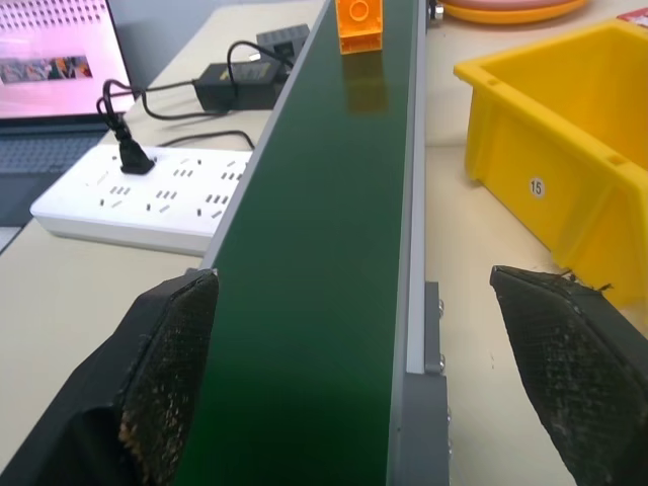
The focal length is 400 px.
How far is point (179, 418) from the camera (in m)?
0.072
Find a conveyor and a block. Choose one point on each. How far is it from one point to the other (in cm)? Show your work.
Conveyor: pixel (314, 263), depth ≈ 16.5 cm
Block: pixel (360, 19), depth ≈ 28.0 cm
Difference across the image ≈ 17.0 cm
Depth difference = 28.0 - 16.5 = 11.5 cm
Straight-line distance = √(difference across the image² + depth difference²) = √(17.0² + 11.5²) = 20.5 cm
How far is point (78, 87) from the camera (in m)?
0.830
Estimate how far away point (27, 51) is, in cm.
80.5
